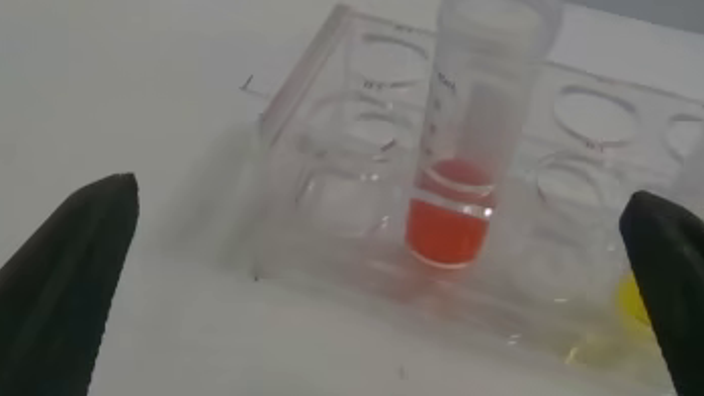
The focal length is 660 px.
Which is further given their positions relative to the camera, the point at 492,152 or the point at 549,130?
the point at 549,130

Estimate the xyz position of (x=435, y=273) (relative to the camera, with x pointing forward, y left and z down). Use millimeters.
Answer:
(251, -32, 29)

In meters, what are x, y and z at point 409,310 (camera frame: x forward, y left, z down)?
(0.245, -0.021, 0.042)

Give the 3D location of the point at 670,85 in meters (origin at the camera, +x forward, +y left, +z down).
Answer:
(0.358, -0.169, -0.059)

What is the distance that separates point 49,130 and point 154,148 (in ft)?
0.165

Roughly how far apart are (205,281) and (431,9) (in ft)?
0.741

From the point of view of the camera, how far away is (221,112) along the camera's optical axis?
31.3cm

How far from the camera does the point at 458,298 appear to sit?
251mm

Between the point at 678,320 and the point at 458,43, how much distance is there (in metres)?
0.097

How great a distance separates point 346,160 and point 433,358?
84mm

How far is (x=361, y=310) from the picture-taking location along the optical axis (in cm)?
24.3

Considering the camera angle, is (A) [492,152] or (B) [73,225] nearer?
(B) [73,225]

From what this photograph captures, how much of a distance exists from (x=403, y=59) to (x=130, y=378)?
0.551 ft

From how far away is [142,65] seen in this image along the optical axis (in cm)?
33.3

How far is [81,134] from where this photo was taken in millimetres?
295

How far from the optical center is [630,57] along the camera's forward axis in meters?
0.374

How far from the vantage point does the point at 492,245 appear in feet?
0.856

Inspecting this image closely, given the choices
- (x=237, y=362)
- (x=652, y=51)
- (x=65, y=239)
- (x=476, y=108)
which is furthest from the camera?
(x=652, y=51)

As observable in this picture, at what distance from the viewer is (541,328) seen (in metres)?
0.244

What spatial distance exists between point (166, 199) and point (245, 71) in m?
0.094

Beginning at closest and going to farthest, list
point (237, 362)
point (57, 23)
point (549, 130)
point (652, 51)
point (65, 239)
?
point (65, 239), point (237, 362), point (549, 130), point (57, 23), point (652, 51)

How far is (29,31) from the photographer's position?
1.132ft

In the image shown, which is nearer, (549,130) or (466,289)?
(466,289)
